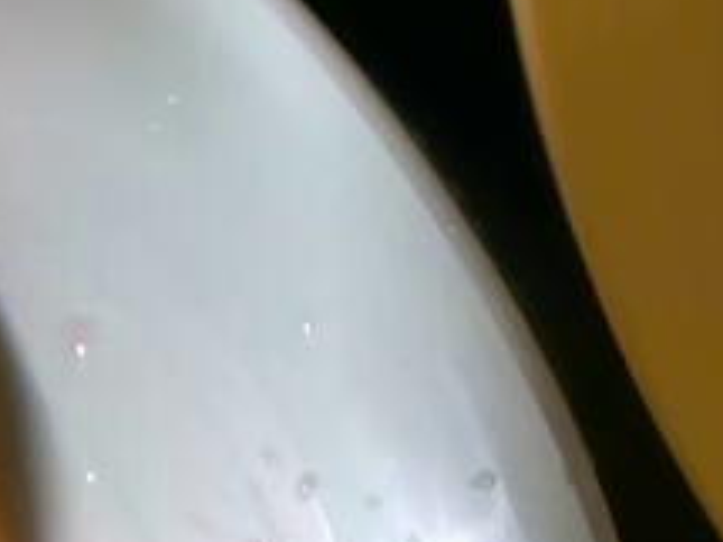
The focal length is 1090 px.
[INFO] measured depth of the surface at [371, 122]: 9.6 cm.
[INFO] distance from camera to the surface at [637, 361]: 8.7 cm.
[INFO] viewer distance to the surface at [630, 405]: 9.3 cm.
[INFO] the surface at [660, 412] depth (from camera): 8.7 cm.
